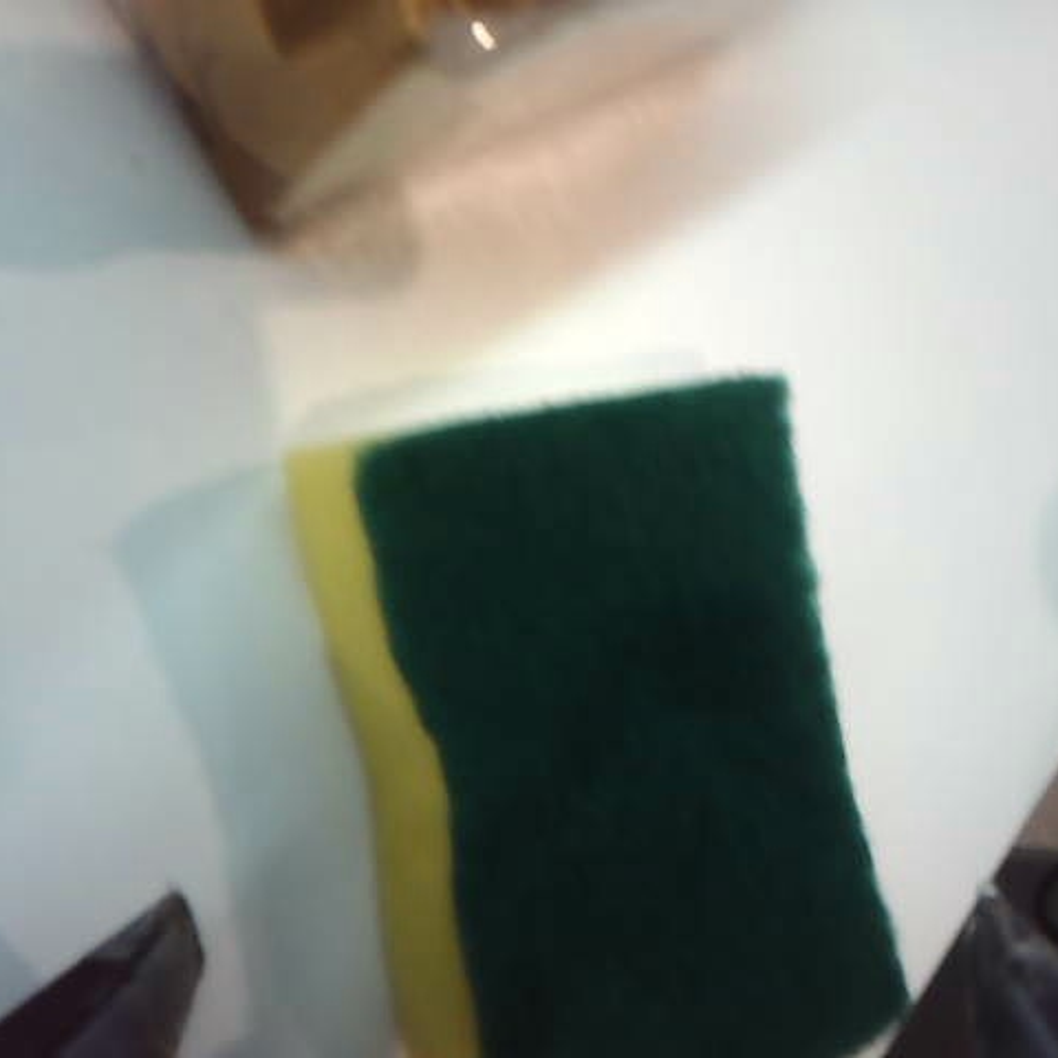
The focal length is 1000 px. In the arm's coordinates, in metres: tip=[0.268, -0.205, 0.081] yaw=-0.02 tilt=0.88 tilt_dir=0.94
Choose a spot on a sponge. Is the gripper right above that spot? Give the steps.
Sponge: pixel (598, 578)
Spot straight below the gripper: (464, 888)
Offset right in the image ≈ 0.014 m
Offset up in the image ≈ 0.037 m
Image right, in the arm's axes = (cos(yaw), sin(yaw)) = (cos(-0.02), sin(-0.02)) = (1.000, -0.020)
Image up, in the arm's axes = (-sin(yaw), cos(yaw)) = (0.020, 1.000)
Move = offset right · image right + offset up · image up = 0.014 · (1.000, -0.020) + 0.037 · (0.020, 1.000) = (0.015, 0.037) m
Target = tip + move = (0.268, -0.205) + (0.015, 0.037) = (0.283, -0.168) m
Distance to move = √(0.015² + 0.037²) = 0.040 m
Lined up (within 0.02 m)? 0.040 ≥ 0.02, so no
